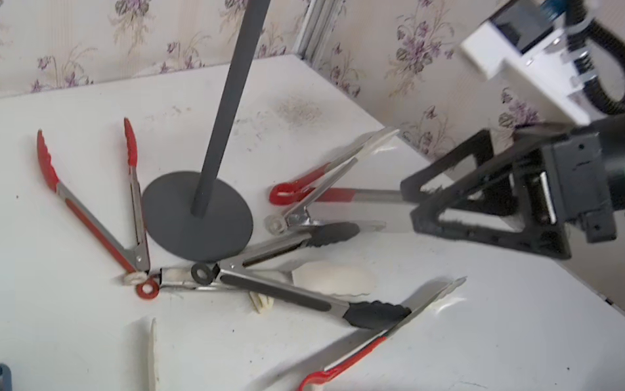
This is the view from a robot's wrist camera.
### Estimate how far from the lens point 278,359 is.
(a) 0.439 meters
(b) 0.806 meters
(a) 0.439 meters

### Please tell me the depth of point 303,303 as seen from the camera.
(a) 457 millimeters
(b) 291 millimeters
(a) 457 millimeters

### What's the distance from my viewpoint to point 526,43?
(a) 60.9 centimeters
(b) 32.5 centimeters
(b) 32.5 centimeters

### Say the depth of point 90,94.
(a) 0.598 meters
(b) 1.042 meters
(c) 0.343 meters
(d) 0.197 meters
(a) 0.598 meters

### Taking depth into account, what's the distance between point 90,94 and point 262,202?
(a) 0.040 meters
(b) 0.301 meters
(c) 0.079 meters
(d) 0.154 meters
(b) 0.301 meters

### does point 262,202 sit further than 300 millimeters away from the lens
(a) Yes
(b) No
(a) Yes

